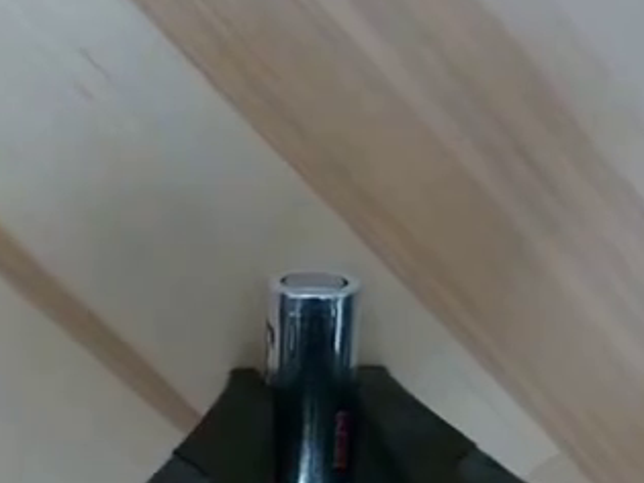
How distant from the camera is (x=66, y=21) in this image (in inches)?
3.51

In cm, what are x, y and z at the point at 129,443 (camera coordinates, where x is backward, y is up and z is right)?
(-10.5, -3.4, -3.2)

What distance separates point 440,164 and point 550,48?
0.072 ft

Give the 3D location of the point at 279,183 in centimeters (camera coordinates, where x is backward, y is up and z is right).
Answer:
(-10.0, 0.9, -0.7)

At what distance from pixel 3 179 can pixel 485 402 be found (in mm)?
85

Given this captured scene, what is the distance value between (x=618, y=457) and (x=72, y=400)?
9.5cm

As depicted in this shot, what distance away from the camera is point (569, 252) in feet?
0.36

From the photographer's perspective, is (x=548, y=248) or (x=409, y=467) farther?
(x=548, y=248)

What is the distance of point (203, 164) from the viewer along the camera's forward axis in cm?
9.7

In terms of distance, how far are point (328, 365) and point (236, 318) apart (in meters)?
0.02

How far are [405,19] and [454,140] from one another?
19mm

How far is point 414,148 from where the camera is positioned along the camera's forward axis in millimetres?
102

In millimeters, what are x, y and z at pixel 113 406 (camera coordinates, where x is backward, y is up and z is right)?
(-103, -27, -34)

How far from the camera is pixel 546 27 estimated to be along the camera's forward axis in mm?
101

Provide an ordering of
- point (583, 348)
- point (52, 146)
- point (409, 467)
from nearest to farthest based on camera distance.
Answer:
point (409, 467) → point (52, 146) → point (583, 348)

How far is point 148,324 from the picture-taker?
0.332ft

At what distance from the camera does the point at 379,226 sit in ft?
0.34

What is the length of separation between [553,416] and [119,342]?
0.07 meters

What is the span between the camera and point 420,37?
0.10 m

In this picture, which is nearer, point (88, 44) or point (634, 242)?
point (88, 44)

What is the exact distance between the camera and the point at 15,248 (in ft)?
0.31

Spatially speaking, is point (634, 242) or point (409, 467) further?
point (634, 242)

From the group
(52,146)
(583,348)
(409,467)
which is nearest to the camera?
(409,467)
